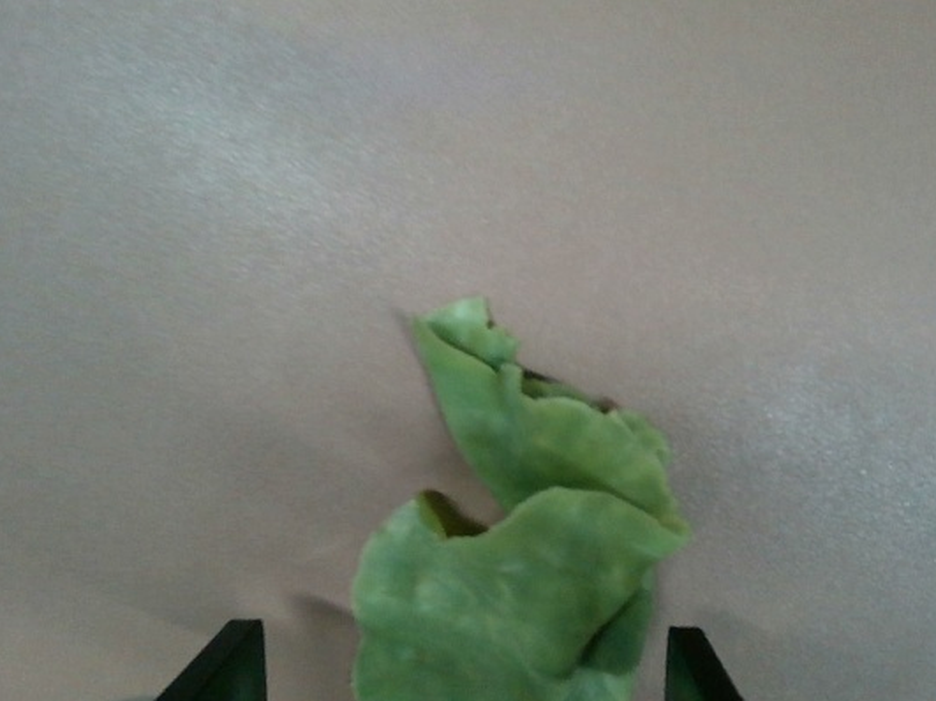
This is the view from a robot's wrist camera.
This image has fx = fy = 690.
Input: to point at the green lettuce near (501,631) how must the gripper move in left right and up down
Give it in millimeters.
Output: 9 mm right, 12 mm up
